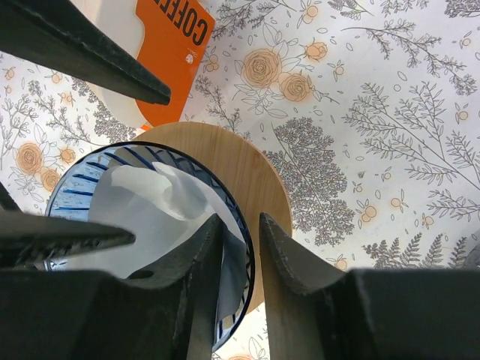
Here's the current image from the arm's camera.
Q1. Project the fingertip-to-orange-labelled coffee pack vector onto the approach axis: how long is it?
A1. 19.3 cm

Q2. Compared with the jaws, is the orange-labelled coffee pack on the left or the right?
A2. left

